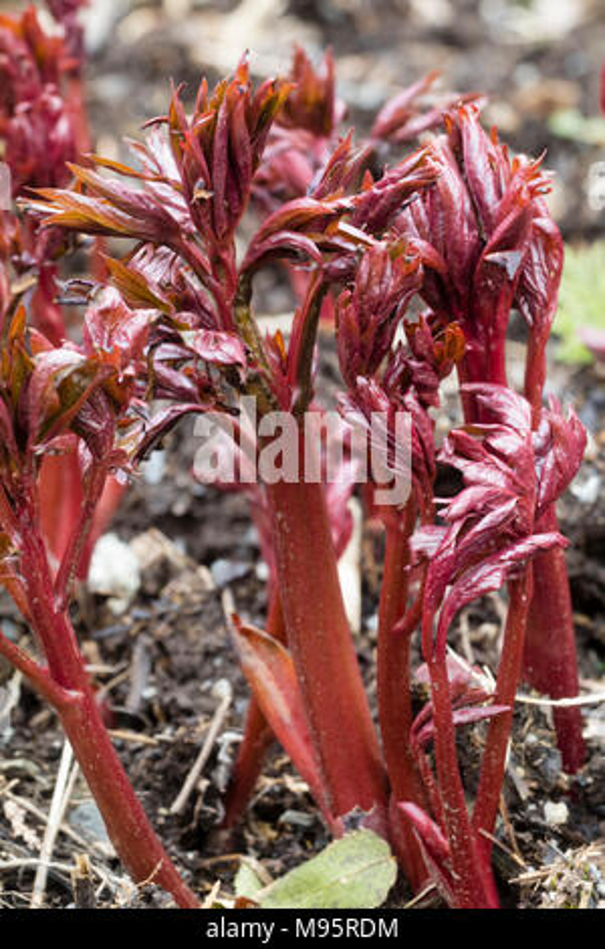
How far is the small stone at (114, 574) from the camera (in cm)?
68.9
